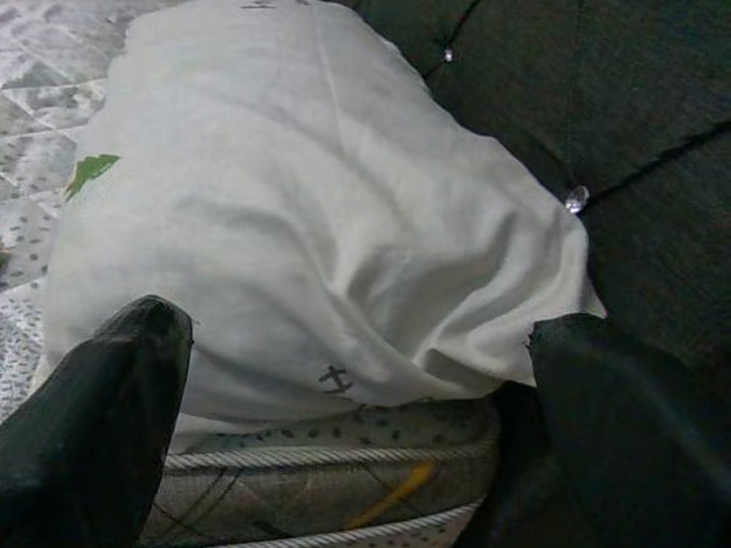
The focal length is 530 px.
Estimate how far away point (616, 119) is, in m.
0.33
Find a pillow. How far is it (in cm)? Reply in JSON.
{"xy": [319, 219], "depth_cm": 28.9}
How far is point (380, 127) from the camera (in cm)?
33.9
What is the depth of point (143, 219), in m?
0.29
